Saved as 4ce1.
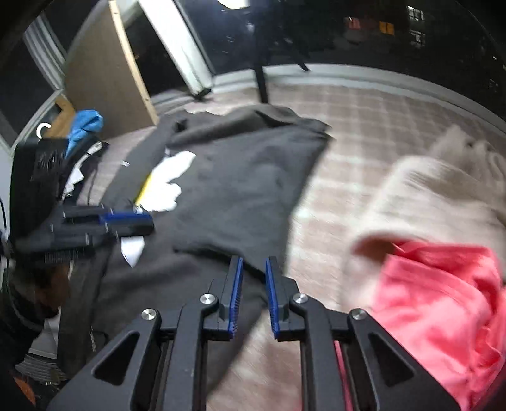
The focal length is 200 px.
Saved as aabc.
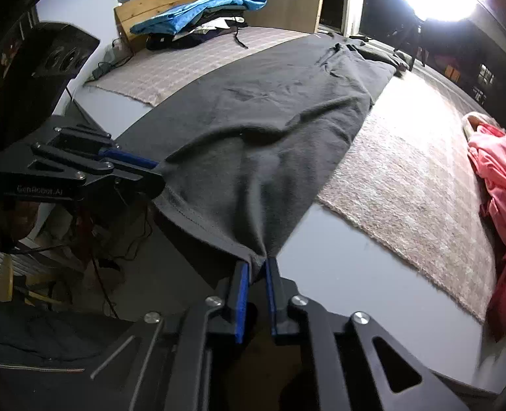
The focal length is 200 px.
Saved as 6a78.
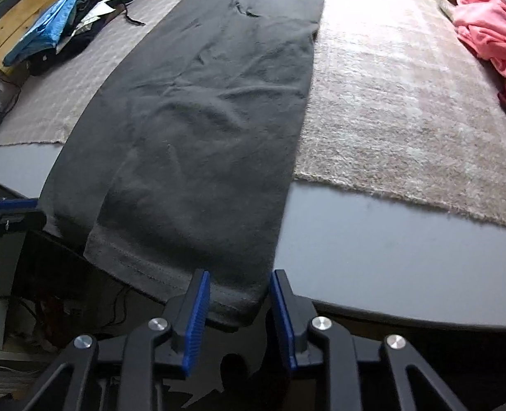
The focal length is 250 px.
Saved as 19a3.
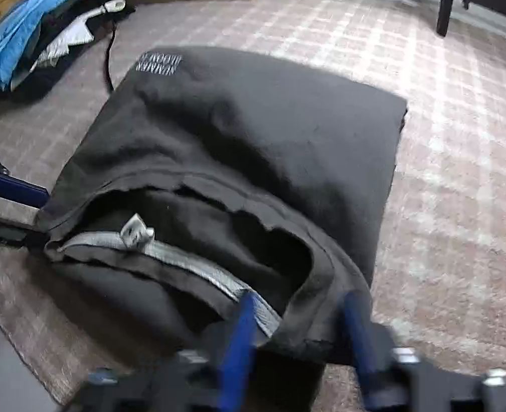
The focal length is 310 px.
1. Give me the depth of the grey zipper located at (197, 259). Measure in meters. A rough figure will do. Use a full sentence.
Along the camera's viewing axis, the grey zipper located at (197, 259) is 0.15 m out.
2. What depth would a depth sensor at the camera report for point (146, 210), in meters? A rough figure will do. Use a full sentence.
The distance between the camera and point (146, 210) comes out to 0.16 m.
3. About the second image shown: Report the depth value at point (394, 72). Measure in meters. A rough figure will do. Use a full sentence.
The estimated depth of point (394, 72) from the camera is 0.28 m.
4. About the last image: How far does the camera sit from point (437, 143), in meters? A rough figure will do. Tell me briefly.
The distance between the lens and point (437, 143) is 0.22 m.
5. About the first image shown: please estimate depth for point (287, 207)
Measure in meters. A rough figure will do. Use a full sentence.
Relative to the camera, point (287, 207) sits at a depth of 0.18 m.
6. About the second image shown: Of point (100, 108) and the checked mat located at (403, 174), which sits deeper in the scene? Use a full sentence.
From the camera's viewpoint, the farther of point (100, 108) and the checked mat located at (403, 174) is point (100, 108).
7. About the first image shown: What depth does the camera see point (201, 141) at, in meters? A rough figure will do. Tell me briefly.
The range from the camera to point (201, 141) is 0.27 m.
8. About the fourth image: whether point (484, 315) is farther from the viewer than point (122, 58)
no
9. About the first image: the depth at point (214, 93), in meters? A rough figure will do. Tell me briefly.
The depth of point (214, 93) is 0.35 m.
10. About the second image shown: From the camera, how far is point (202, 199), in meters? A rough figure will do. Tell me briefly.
Point (202, 199) lies at roughly 0.14 m from the camera.
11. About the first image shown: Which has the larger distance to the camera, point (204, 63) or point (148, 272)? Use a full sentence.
Of point (204, 63) and point (148, 272), the camera is farther from point (204, 63).
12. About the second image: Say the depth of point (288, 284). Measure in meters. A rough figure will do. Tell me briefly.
Point (288, 284) appears at a camera distance of 0.09 m.
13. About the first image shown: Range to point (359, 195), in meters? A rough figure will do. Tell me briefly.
Along the camera's viewing axis, point (359, 195) is 0.17 m out.
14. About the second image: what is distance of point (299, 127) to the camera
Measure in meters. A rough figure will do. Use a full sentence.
From the look of it, point (299, 127) is 0.17 m from the camera.
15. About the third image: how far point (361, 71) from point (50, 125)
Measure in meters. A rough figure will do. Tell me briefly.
The Euclidean distance from point (361, 71) to point (50, 125) measures 0.40 m.
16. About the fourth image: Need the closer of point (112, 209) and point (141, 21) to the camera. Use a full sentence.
Of the two, point (112, 209) and point (141, 21), the one nearest the camera is point (112, 209).
